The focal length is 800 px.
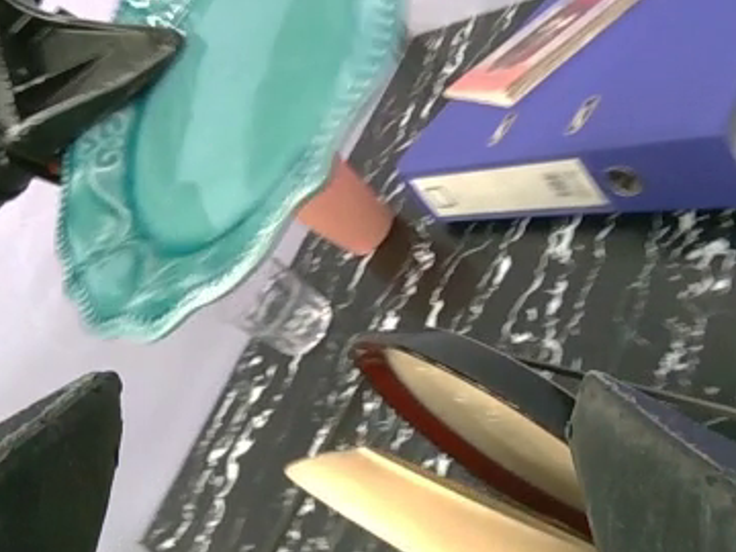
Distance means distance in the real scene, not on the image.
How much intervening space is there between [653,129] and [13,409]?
64.6 cm

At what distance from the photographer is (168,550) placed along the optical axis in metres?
0.805

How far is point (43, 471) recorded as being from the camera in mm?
111

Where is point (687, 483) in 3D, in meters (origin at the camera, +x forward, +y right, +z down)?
(0.096, 0.038, 0.025)

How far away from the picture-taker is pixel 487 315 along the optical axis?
0.652m

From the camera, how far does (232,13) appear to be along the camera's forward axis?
0.317 meters

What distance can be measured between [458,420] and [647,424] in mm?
364

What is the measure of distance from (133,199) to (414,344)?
5.46 inches

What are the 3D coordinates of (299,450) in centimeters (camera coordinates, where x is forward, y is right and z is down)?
(73.7, -6.4, 16.1)

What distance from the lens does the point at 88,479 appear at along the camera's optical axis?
12.9 centimetres

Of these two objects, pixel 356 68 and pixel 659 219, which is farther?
pixel 659 219

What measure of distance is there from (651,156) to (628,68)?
0.100m

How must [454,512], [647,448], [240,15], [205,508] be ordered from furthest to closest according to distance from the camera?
[205,508], [454,512], [240,15], [647,448]

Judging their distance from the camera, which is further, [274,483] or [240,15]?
[274,483]

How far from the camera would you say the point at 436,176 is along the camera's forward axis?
2.252 ft

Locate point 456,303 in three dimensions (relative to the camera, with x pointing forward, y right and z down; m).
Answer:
(0.688, 0.076, 0.024)

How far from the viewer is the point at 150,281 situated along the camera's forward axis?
0.901ft

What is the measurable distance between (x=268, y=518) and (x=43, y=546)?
632mm

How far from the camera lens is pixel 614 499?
0.407 feet

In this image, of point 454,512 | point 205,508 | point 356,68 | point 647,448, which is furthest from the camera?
point 205,508

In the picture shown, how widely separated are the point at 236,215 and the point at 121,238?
6.4cm

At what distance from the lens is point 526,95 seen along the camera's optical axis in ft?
2.184

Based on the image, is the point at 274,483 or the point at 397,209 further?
the point at 397,209
